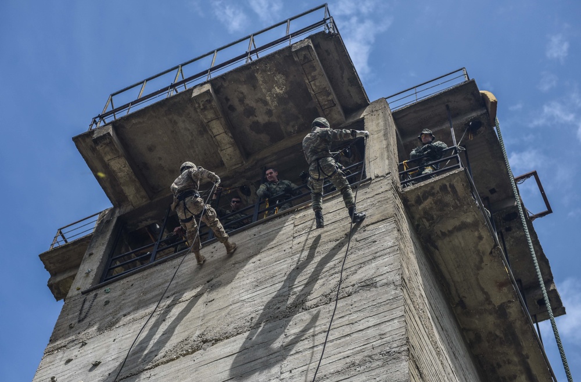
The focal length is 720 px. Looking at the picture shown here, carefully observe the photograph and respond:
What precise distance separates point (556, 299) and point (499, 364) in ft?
14.0

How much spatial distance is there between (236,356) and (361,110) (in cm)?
752

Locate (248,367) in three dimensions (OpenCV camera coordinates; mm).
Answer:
(-485, 2067, 8367)

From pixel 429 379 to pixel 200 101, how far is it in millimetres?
8537

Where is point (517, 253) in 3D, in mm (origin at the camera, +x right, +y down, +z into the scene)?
(4744, 1306, 14977)

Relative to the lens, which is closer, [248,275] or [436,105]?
[248,275]

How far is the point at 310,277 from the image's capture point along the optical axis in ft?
31.5

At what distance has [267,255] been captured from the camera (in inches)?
425

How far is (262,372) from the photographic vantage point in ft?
26.8

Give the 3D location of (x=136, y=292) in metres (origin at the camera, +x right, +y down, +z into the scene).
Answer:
(-2.50, 1.65, 11.65)

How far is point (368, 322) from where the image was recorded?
323 inches

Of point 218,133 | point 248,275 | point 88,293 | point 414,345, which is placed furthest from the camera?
point 218,133

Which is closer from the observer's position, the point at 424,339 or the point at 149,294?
the point at 424,339

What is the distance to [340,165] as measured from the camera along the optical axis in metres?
11.8

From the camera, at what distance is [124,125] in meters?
15.1

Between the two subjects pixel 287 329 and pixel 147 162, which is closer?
pixel 287 329

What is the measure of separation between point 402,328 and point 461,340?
3584 mm

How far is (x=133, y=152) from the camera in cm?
1541

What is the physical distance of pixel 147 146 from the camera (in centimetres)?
1531

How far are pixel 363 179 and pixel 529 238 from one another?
3.60m

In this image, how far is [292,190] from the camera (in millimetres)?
13539

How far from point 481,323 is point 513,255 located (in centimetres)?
389

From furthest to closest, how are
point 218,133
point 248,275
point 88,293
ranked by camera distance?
point 218,133 → point 88,293 → point 248,275
